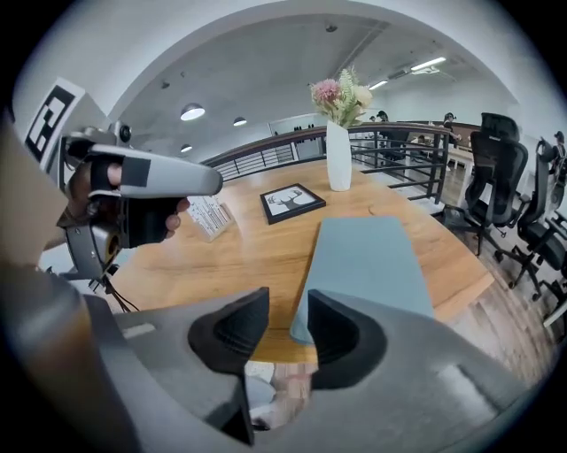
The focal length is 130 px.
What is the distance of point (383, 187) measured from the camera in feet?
1.20

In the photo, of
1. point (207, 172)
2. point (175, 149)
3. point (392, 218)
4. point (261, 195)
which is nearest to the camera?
point (207, 172)

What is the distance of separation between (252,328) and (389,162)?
3541 millimetres

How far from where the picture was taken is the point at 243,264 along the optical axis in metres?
0.23

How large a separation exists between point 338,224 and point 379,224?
0.08 metres

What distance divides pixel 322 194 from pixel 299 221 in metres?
0.15

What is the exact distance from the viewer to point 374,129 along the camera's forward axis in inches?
32.94

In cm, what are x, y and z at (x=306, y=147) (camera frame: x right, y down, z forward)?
(90.3, -331.5, 539.2)

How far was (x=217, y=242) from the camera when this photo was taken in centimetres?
30.6

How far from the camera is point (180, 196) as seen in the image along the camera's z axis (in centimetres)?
8.7

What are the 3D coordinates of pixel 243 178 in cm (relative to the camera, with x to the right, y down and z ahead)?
(-31.5, -32.7, 92.9)

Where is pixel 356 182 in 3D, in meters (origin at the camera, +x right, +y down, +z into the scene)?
(0.248, -0.142, 0.432)

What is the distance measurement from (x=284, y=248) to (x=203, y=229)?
0.22 m

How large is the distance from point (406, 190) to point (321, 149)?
4981 millimetres

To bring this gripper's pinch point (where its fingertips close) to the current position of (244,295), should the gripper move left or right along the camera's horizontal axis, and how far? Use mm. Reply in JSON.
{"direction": "left", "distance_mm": 23}

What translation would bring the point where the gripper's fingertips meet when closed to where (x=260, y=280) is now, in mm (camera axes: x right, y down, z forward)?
(-33, 35, 88)

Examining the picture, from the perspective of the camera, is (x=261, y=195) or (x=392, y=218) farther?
(x=261, y=195)

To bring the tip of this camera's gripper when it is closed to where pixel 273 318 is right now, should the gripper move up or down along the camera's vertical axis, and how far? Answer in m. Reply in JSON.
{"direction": "down", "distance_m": 0.064}

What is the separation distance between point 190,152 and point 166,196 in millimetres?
7329

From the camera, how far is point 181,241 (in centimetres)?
35.4

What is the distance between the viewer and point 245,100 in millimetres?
3709

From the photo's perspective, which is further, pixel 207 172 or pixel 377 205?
pixel 377 205

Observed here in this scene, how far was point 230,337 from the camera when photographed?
2.23 inches

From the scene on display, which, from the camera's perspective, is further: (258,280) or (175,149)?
(175,149)

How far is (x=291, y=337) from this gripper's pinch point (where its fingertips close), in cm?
7.5

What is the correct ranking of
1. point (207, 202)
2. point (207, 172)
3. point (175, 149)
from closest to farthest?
point (207, 172)
point (207, 202)
point (175, 149)

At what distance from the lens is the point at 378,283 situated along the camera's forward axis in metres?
0.14
